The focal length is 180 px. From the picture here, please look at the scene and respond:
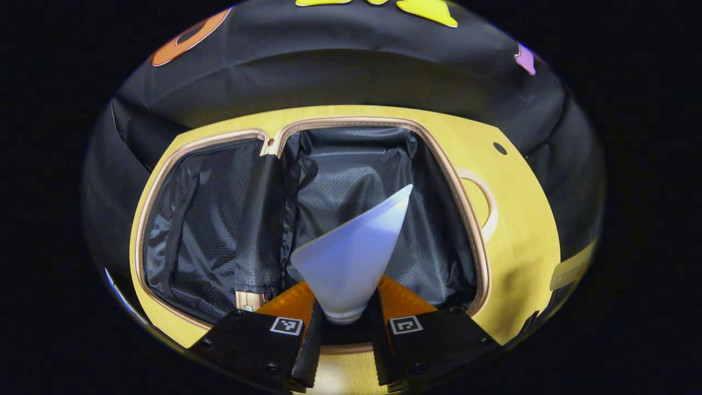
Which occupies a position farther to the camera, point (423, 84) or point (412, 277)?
point (423, 84)

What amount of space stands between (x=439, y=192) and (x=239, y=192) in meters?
0.233

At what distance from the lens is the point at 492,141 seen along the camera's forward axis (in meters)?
0.350

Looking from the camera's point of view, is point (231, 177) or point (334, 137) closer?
point (231, 177)

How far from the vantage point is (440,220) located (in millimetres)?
183

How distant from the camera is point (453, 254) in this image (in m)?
0.156

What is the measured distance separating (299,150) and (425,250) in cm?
22.2

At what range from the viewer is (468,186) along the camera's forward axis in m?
0.271

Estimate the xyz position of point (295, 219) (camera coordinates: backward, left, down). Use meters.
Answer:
(-0.191, 0.062, 0.026)

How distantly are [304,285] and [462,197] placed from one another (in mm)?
175

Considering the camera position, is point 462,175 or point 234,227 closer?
point 234,227

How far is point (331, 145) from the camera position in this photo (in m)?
0.245

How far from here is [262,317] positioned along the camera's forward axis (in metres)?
0.060

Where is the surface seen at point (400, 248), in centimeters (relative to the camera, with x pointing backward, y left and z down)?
(-18.9, -5.8, 6.5)

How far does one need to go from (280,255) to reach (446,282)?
185 mm

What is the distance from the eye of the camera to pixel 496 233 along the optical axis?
22.4 centimetres

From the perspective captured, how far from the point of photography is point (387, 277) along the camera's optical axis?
0.124 meters

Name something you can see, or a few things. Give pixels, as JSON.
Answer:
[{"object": "pale tube", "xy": [356, 247]}]
